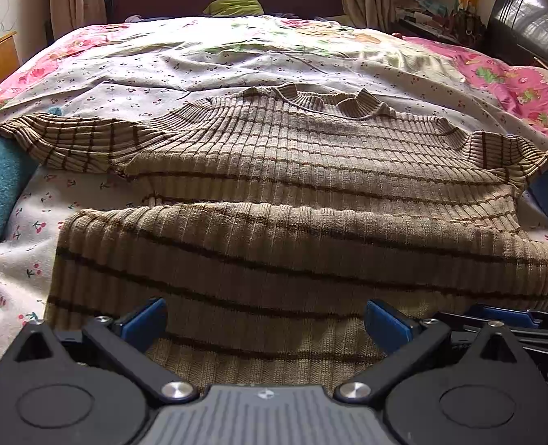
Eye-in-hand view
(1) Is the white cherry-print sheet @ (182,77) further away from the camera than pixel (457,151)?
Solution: Yep
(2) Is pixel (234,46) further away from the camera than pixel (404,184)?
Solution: Yep
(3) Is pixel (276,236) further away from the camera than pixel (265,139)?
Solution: Nope
